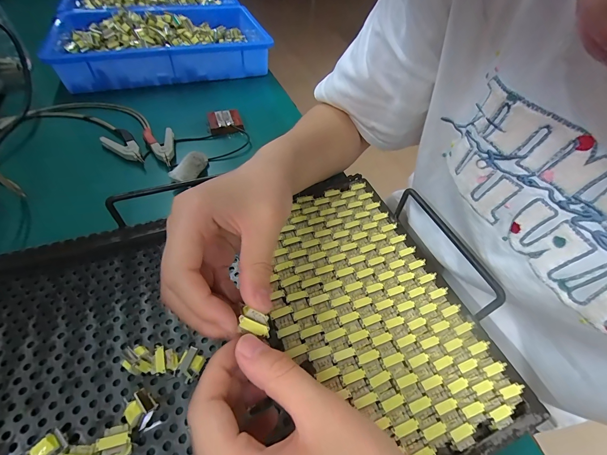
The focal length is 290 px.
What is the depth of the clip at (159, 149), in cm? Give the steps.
Endpoints: (169, 127), (169, 167)
True size ≈ 5.5 cm
Apparent size = 167 - 127 = 40 px
Distance = focal length · true size / apparent size = 290 · 5.5 / 40 = 39.9 cm
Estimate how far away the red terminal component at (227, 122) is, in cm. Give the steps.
Endpoints: (208, 126), (242, 121)
True size ≈ 5.3 cm
Apparent size = √((242 - 208)² + (126 - 121)²) = 34 px
Distance = focal length · true size / apparent size = 290 · 5.3 / 34 = 45.2 cm
